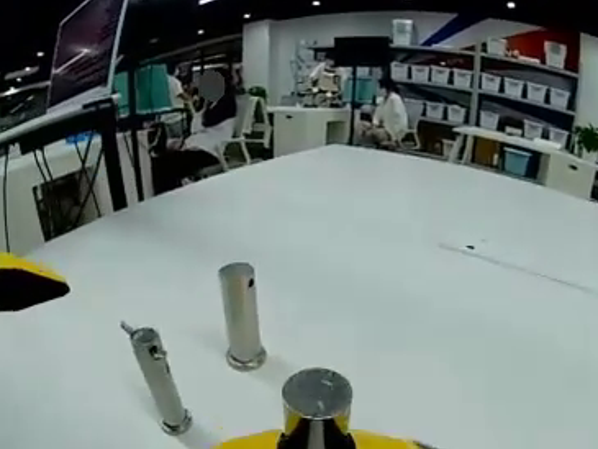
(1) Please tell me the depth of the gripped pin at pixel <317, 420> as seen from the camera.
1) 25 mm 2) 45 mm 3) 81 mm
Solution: 3)
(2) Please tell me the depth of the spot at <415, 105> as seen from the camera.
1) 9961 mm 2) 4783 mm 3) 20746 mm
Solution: 2)
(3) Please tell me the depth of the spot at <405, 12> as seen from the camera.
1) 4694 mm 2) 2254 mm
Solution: 1)
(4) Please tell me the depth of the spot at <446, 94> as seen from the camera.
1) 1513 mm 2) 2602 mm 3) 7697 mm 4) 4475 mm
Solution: 4)
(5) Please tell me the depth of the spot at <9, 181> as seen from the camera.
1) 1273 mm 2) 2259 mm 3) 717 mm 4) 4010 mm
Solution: 1)
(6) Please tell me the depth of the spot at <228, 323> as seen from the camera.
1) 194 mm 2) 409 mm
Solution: 1)
